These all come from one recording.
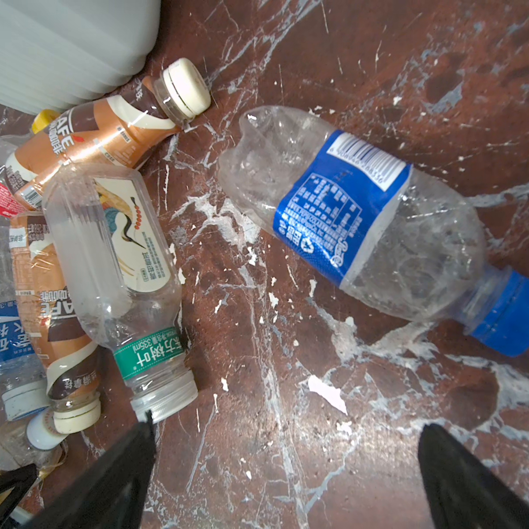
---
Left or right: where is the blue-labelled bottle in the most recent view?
right

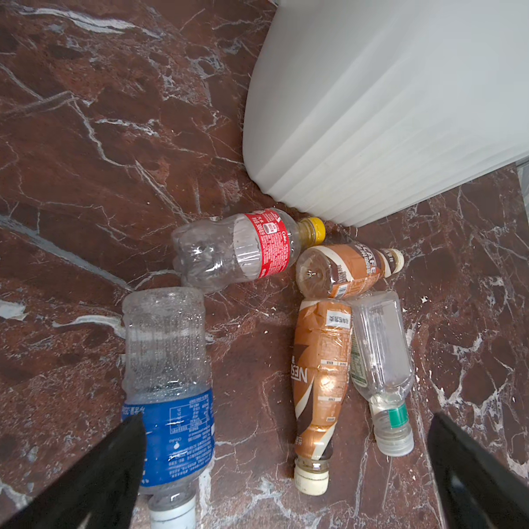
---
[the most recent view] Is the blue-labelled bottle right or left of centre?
left

